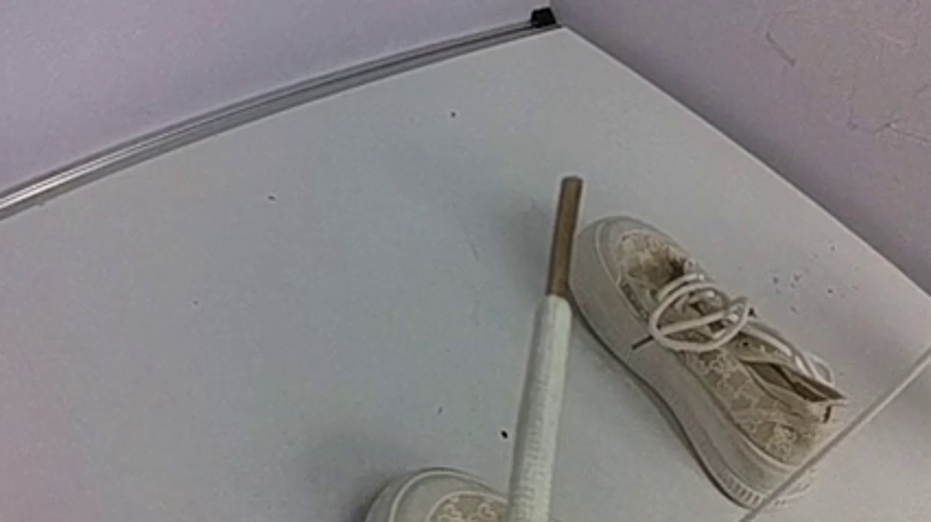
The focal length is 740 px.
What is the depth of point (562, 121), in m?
0.72
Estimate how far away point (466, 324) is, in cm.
52.1
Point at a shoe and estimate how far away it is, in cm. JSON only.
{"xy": [755, 400], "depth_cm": 44.5}
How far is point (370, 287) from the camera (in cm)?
52.5
